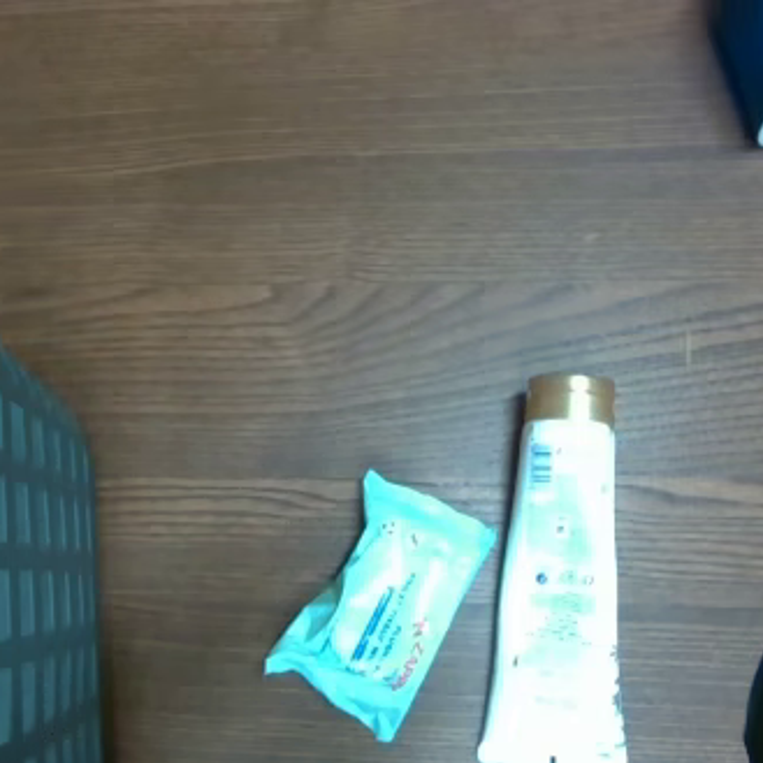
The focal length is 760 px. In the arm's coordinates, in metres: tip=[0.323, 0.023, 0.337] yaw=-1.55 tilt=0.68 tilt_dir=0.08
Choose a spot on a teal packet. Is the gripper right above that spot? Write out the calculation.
Teal packet: at (360, 641)
Spot straight below the gripper: (363, 615)
Gap right in the image ~ -0.001 m
Gap up in the image ~ -0.013 m
Image right, in the arm's axes = (cos(yaw), sin(yaw)) = (cos(-1.55), sin(-1.55)) = (0.021, -1.000)
Image up, in the arm's axes = (-sin(yaw), cos(yaw)) = (1.000, 0.021)
Move = gap right * image right + gap up * image up = -0.001 * (0.021, -1.000) + (-0.013) * (1.000, 0.021) = (-0.013, 0.001) m
Goal = tip + move = (0.323, 0.023) + (-0.013, 0.001) = (0.310, 0.024) m
Distance to move = sqrt((-0.013)**2 + 0.001**2) = 0.013 m
Lined up (within 0.02 m)? 0.013 < 0.02, so yes
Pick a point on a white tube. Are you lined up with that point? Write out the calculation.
White tube: at (555, 722)
Spot straight below the gripper: (363, 615)
Gap right in the image ~ 0.099 m
Gap up in the image ~ -0.053 m
Image right, in the arm's axes = (cos(yaw), sin(yaw)) = (cos(-1.55), sin(-1.55)) = (0.021, -1.000)
Image up, in the arm's axes = (-sin(yaw), cos(yaw)) = (1.000, 0.021)
Move = gap right * image right + gap up * image up = 0.099 * (0.021, -1.000) + (-0.053) * (1.000, 0.021) = (-0.051, -0.100) m
Goal = tip + move = (0.323, 0.023) + (-0.051, -0.100) = (0.272, -0.077) m
Distance to move = sqrt((-0.051)**2 + (-0.100)**2) = 0.112 m
Lined up (within 0.02 m)? 0.112 >= 0.02, so no
